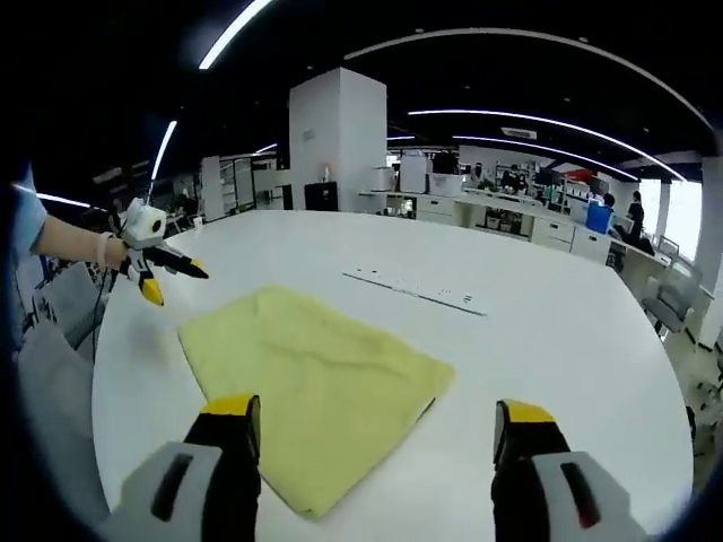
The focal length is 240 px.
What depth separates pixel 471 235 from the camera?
0.81 metres

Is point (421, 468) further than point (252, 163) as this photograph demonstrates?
No

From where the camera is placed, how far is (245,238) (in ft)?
2.79

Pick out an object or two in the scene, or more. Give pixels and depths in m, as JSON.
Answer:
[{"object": "square white pillar", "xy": [334, 138], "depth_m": 2.390}]

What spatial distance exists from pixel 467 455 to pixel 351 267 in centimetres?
44.3

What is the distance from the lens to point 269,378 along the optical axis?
23.8 cm

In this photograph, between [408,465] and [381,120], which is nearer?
[408,465]

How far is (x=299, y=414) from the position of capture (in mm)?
198

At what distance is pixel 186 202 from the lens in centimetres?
392.1

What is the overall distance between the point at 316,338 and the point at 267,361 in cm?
7.4

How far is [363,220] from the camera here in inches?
40.67

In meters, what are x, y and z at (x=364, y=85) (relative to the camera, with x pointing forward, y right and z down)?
(2.295, -0.126, -2.698)

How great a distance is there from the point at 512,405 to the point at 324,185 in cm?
281.1

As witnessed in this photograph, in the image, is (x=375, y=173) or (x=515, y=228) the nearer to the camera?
(x=375, y=173)

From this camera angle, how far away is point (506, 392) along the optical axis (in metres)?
0.21

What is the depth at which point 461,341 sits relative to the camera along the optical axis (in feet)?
0.98

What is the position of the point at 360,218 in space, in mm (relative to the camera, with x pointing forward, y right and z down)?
(1075, -60, -328)

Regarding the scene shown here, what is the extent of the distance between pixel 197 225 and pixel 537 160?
6997mm
